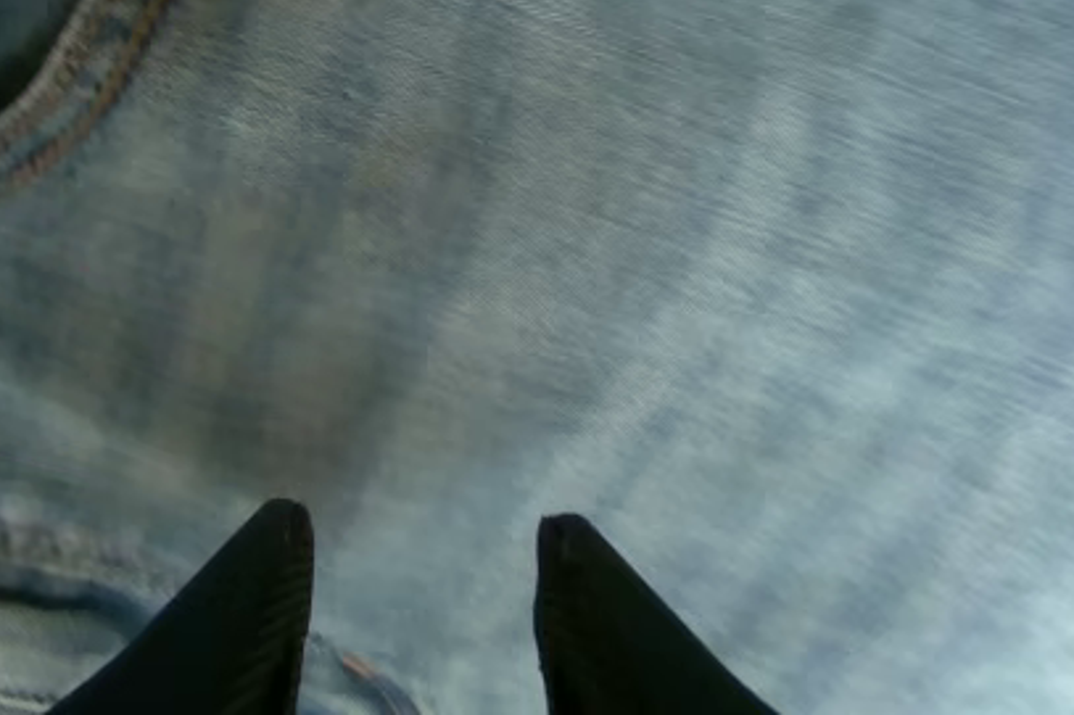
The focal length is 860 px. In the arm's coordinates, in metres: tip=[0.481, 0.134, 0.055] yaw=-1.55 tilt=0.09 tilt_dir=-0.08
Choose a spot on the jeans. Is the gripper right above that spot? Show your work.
Jeans: pixel (447, 149)
Where the gripper would land: (422, 306)
Offset right in the picture ≈ 0.004 m
Offset up in the picture ≈ 0.029 m
Picture right, in the arm's axes = (cos(yaw), sin(yaw)) = (cos(-1.55), sin(-1.55)) = (0.021, -1.000)
Picture up, in the arm's axes = (-sin(yaw), cos(yaw)) = (1.000, 0.021)
Move = offset right * picture right + offset up * picture up = 0.004 * (0.021, -1.000) + 0.029 * (1.000, 0.021) = (0.029, -0.003) m
New position = tip + move = (0.481, 0.134) + (0.029, -0.003) = (0.510, 0.131) m
Distance to move = sqrt(0.029^2 + (-0.003)^2) = 0.029 m
Lined up (within 0.02 m)? 0.029 >= 0.02, so no
